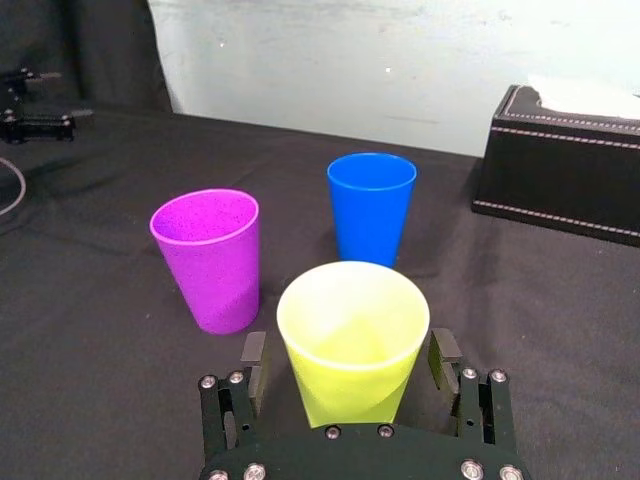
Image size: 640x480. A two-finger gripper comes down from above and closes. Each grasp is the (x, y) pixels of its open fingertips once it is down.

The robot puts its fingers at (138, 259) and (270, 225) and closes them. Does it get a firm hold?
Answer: Yes

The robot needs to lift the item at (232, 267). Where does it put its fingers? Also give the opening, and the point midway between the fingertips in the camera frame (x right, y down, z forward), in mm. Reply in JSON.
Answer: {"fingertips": [[143, 270], [279, 241]], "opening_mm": 85, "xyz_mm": [-70, 6, 251]}

